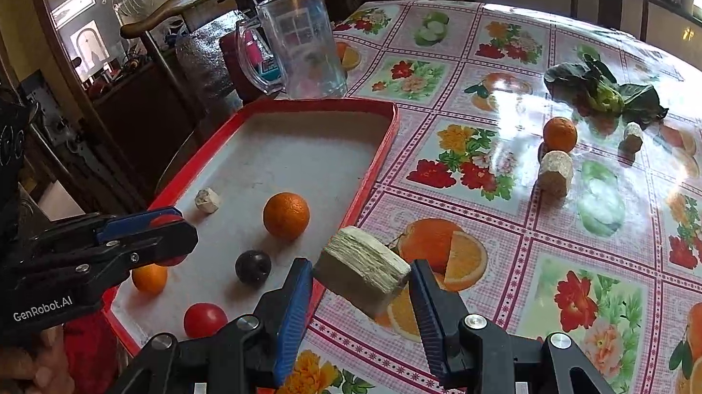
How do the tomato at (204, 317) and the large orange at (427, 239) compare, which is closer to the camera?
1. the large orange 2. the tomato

2

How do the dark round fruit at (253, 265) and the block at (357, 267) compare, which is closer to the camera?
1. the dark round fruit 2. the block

2

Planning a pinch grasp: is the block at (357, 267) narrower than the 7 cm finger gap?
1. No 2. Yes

2

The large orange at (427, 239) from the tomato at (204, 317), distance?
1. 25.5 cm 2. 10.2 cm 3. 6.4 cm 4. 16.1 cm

4

